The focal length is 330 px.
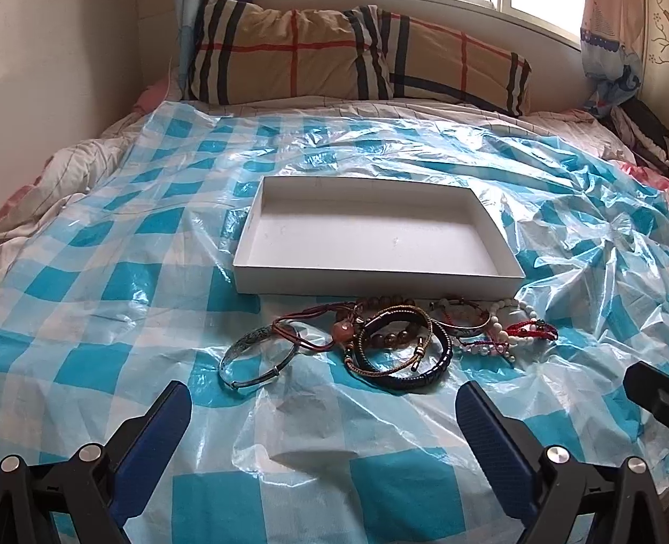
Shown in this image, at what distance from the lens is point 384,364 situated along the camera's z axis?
0.25 m

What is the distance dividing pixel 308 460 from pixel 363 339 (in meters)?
0.11

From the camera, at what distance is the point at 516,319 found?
29.8 centimetres

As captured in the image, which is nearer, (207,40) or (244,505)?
(244,505)

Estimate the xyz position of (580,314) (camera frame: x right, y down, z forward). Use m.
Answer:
(0.281, 0.043, 0.297)

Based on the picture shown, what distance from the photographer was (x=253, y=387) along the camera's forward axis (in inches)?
8.63

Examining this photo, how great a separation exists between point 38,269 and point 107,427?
25.5 centimetres

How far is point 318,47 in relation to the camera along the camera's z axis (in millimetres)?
836

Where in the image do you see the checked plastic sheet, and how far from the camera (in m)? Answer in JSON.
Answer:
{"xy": [110, 318], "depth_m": 0.249}

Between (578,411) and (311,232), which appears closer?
(578,411)

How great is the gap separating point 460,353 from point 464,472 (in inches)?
5.01

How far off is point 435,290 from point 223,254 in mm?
226

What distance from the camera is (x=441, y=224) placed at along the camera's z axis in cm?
41.6

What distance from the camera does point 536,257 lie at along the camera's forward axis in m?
0.36

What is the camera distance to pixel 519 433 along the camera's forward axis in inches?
2.89

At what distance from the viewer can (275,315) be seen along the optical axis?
288 millimetres

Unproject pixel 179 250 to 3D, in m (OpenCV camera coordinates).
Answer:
(-0.171, -0.026, 0.336)

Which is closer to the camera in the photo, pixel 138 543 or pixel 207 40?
pixel 138 543
